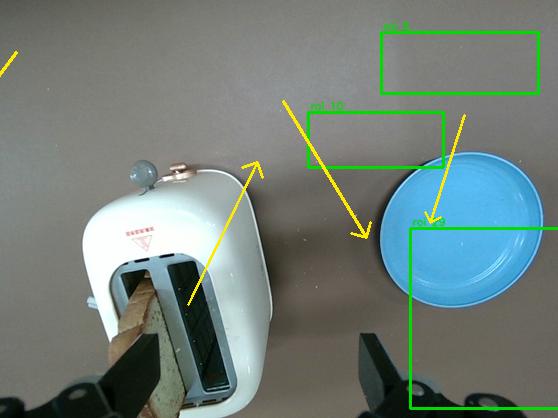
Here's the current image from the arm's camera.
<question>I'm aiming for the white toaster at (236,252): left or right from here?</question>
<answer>Left.</answer>
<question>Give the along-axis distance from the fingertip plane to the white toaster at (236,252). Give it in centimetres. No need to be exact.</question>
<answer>Around 13 cm.</answer>
